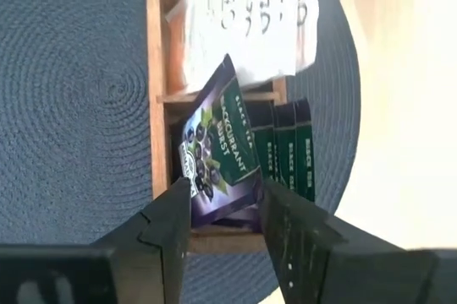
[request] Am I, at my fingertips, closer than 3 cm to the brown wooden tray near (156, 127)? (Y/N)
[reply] N
